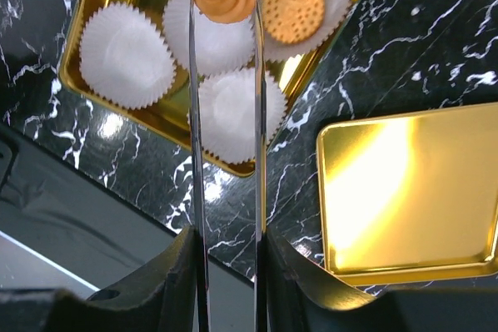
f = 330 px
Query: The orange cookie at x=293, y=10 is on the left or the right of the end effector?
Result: right
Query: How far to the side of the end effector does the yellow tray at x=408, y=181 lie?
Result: right: 6.5 inches
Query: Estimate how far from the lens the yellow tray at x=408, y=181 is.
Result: 12.0 inches
